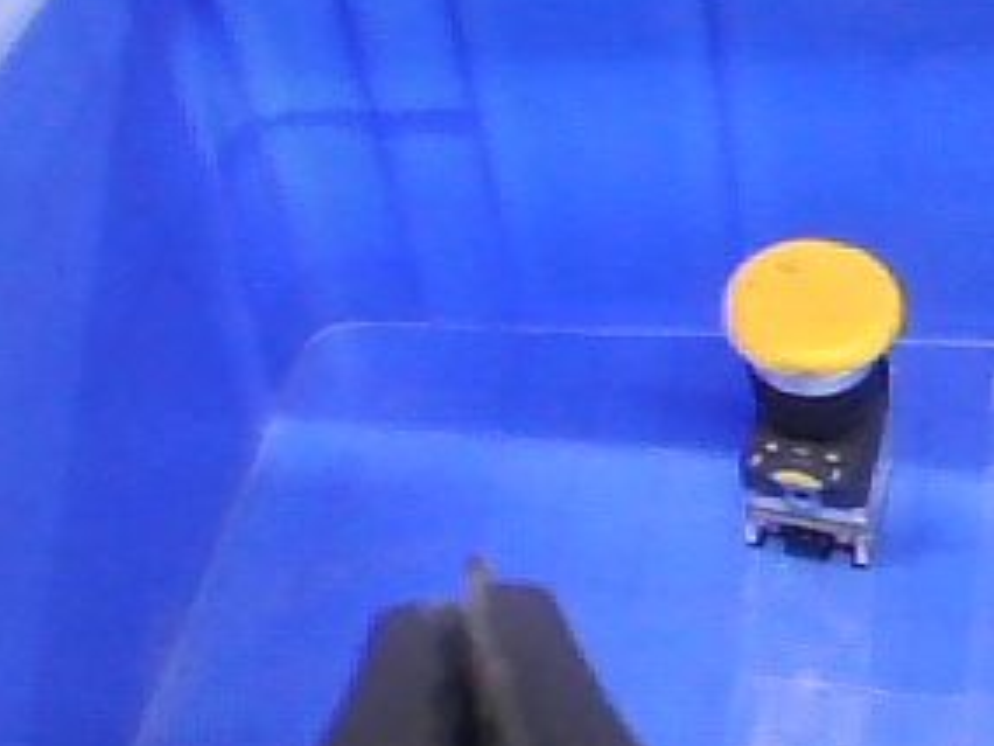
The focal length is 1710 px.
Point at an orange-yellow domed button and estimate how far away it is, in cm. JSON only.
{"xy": [813, 309], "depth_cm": 36.0}
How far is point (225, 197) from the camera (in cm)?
43.8
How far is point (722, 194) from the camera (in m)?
0.425
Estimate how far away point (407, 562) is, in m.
0.419
